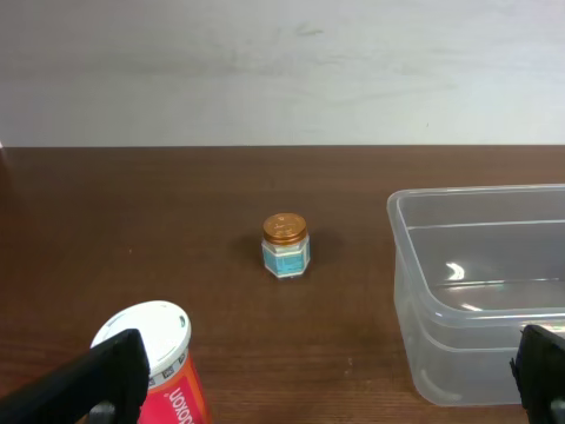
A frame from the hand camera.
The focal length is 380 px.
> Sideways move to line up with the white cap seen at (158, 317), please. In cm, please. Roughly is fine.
7 centimetres to the left.
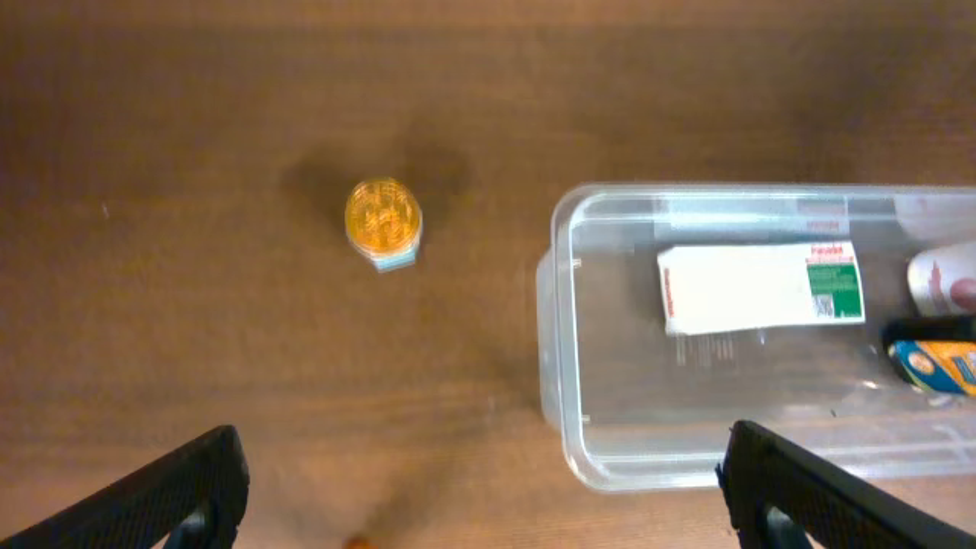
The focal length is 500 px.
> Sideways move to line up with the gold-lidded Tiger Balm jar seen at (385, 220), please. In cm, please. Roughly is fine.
5 centimetres to the left.
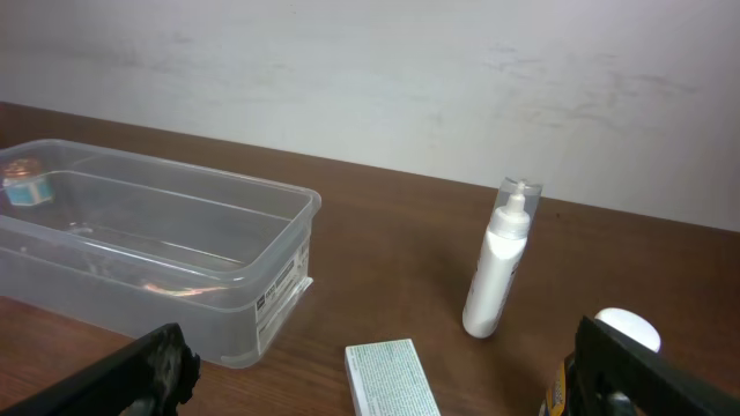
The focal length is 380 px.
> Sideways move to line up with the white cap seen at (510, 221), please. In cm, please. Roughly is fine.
10 centimetres to the right.
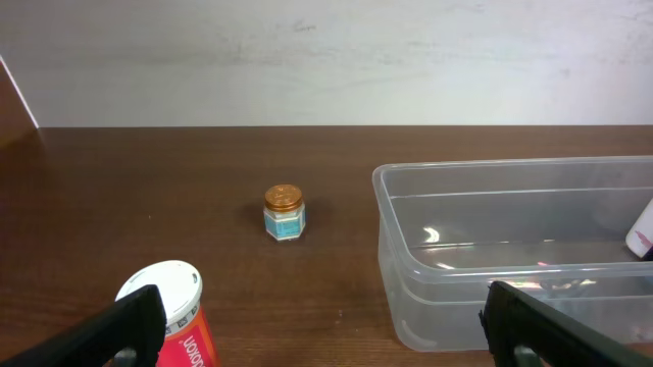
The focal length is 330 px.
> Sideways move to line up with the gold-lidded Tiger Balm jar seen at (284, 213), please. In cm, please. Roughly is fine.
4 centimetres to the left.
